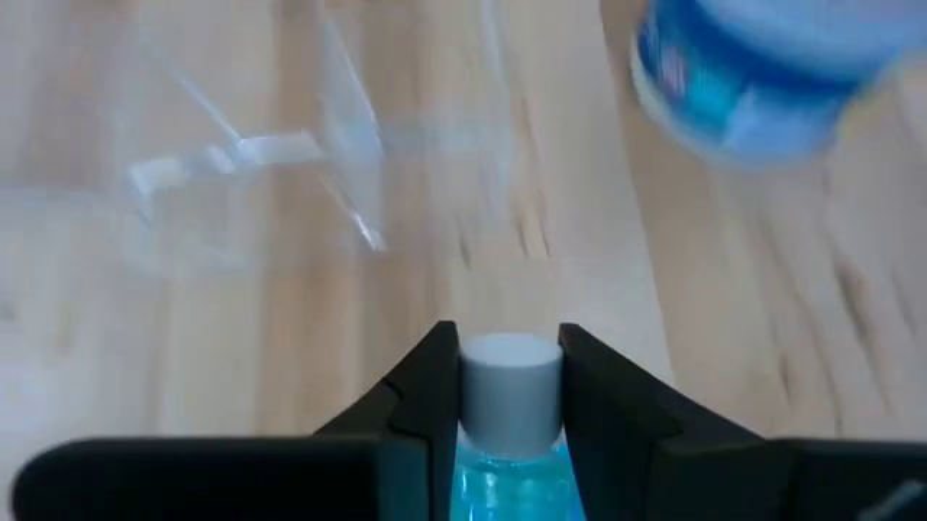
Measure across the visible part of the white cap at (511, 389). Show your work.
Actual size ≈ 2.4 cm
Opposite edges: (511, 335), (511, 458)
Size in the image = 458 - 335 = 123 px
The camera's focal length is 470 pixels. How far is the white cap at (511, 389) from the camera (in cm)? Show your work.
Depth = focal length × actual size / size in the image = 470 × 2.4 / 123 = 9.2 cm
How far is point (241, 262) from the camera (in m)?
0.220
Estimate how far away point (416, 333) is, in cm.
20.6
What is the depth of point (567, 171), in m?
0.225
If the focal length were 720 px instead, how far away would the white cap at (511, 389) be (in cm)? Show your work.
Depth = focal length × actual size / size in the image = 720 × 2.4 / 123 = 14.0 cm
